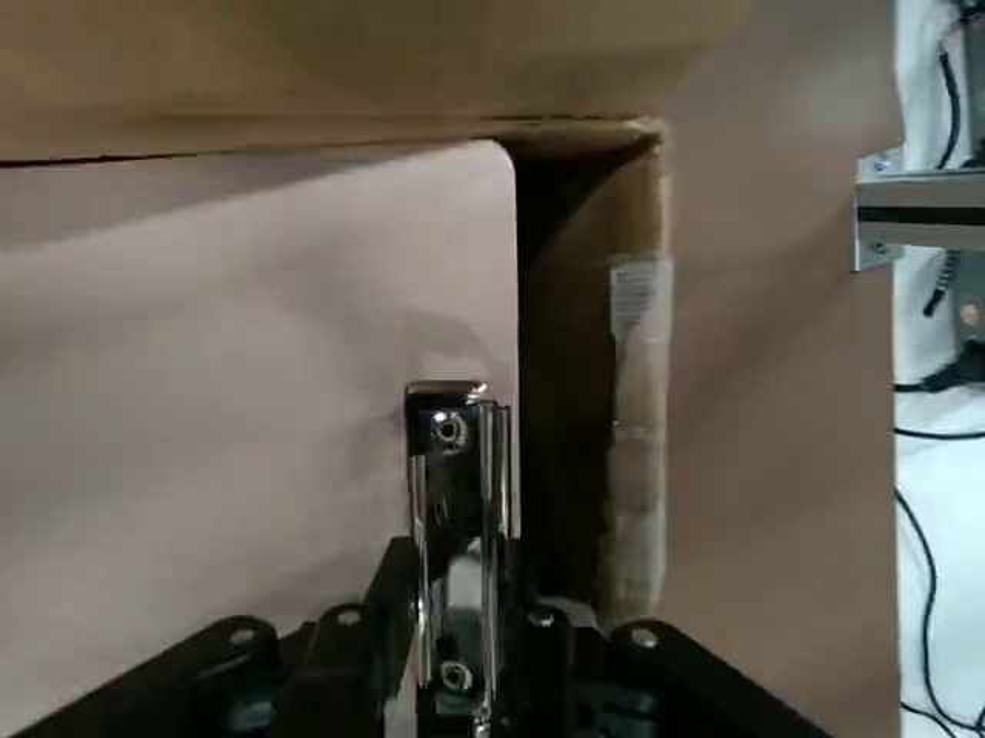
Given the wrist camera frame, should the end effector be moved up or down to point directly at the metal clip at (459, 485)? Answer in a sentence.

Camera frame says up.

